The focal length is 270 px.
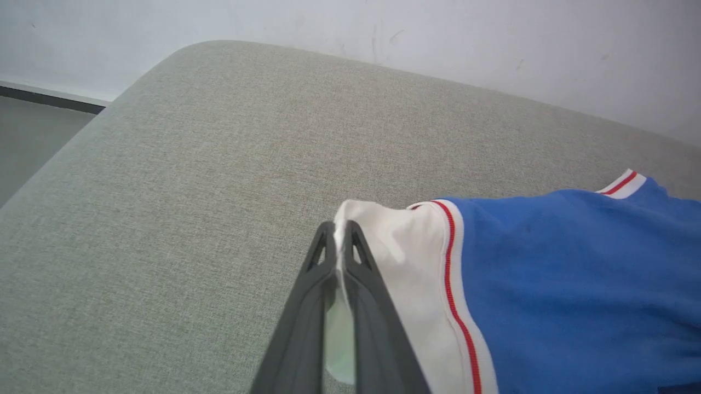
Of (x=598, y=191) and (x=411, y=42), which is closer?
(x=598, y=191)

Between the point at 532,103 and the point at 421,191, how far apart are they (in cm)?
26.5

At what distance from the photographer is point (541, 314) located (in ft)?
0.572

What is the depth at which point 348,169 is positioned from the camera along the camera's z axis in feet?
0.816

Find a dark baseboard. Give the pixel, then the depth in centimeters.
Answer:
(49,98), 74.1 centimeters

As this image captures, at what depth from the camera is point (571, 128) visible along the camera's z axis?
33.6 centimetres

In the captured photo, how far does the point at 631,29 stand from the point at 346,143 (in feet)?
1.657

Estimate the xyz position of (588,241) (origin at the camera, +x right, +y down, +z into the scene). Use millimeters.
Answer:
(181, 39, 197)

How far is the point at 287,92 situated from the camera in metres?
0.326

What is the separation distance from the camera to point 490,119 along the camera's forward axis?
326 millimetres

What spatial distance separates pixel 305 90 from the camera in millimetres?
332

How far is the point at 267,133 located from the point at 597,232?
29.8cm

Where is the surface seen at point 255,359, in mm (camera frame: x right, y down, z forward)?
(-57, 105, 166)

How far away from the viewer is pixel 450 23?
17.65 inches

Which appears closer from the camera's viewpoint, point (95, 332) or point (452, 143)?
point (95, 332)

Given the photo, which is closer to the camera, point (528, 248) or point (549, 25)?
point (528, 248)

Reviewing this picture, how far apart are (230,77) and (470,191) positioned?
0.314 meters

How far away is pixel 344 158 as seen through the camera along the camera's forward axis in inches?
10.11
